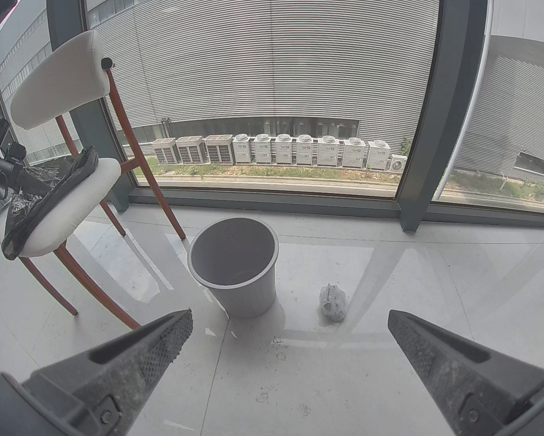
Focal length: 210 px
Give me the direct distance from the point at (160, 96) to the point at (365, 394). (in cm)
105.0 centimetres or so.
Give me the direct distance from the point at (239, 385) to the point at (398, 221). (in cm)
74.4 centimetres or so.
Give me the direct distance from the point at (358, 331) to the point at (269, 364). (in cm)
21.8 centimetres or so.
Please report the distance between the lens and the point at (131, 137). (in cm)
Its depth is about 43.7 centimetres.
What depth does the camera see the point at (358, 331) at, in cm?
I'd estimate 43.2 centimetres.
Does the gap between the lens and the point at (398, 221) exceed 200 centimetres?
No
